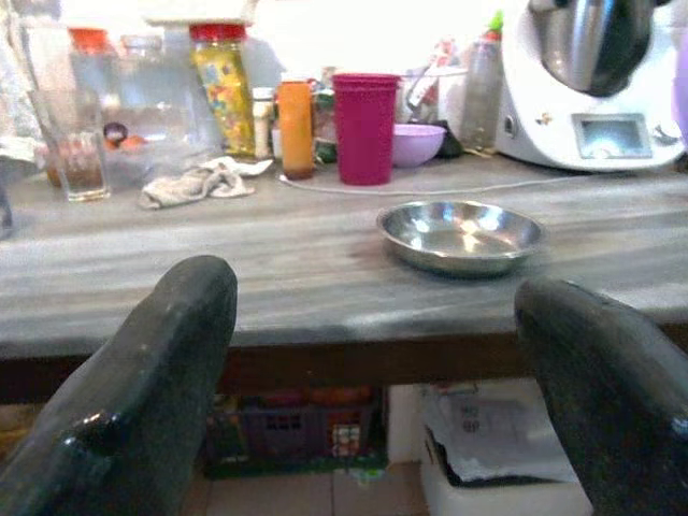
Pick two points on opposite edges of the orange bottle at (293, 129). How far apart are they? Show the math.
Physical span: about 5.4 cm
Endpoints: (278, 130), (312, 129)
Span in pixels = sqrt((312 - 278)^2 + (130 - 129)^2) = 34 px
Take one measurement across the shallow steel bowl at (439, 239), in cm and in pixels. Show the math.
Physical span: about 14.0 cm
Endpoints: (384, 239), (541, 239)
Span in pixels = 541 - 384 = 157 px
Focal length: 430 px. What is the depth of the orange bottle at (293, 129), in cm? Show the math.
Distance = focal length * physical span / span in pixels = 430 * 5.4 / 34 = 68.3 cm
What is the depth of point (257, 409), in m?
0.958
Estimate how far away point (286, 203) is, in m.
0.586
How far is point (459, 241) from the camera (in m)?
0.428
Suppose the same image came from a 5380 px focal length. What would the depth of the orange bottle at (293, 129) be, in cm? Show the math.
Distance = focal length * physical span / span in pixels = 5380 * 5.4 / 34 = 854.5 cm
